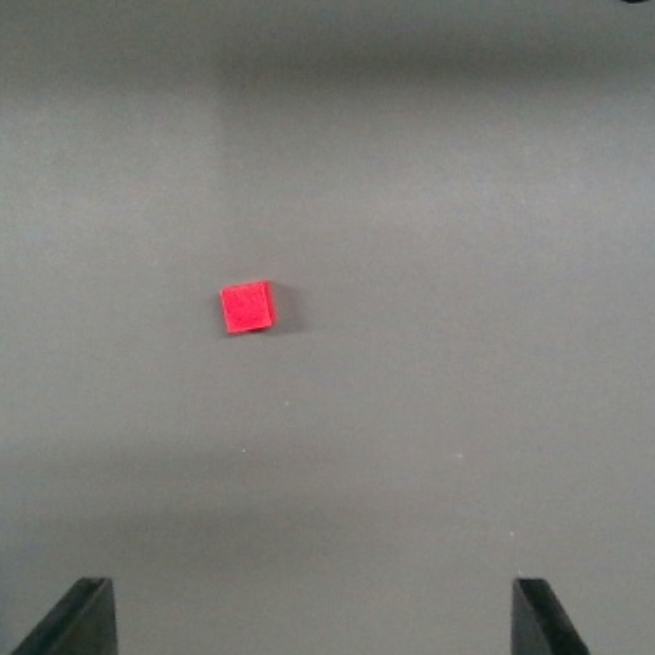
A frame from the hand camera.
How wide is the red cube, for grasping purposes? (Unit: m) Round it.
0.04 metres
